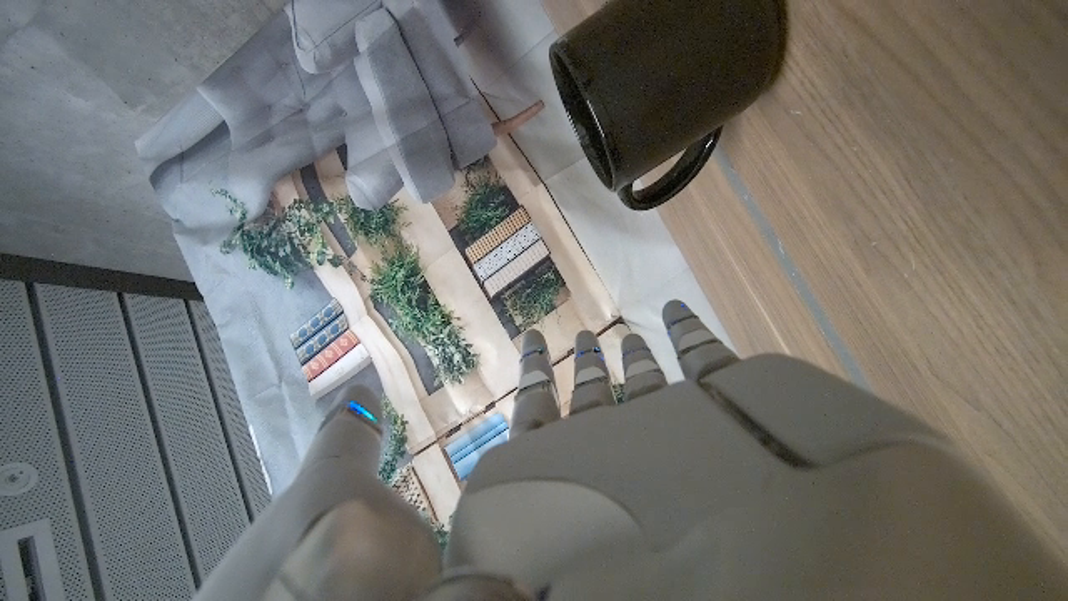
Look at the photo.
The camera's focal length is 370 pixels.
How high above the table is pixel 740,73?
2.9 cm.
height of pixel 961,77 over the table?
0.0 cm.
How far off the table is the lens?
15.4 cm.
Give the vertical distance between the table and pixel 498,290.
29.1 cm.
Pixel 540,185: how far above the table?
14.7 cm.
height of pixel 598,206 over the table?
7.9 cm.
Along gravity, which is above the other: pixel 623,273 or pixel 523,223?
Pixel 523,223.
